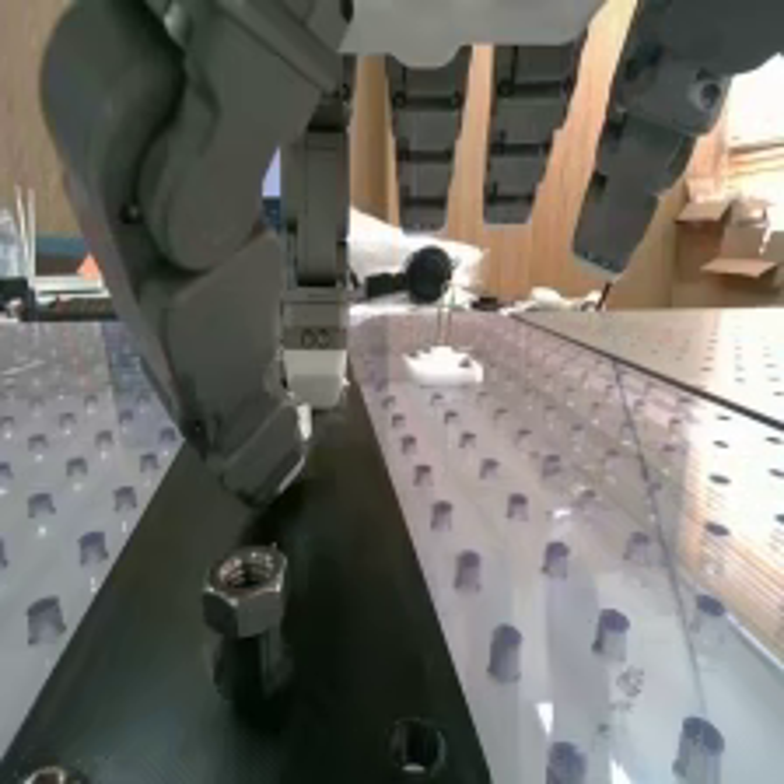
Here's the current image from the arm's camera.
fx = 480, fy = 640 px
- the silvery metal nut at (243,593) distance from lens: 8 cm
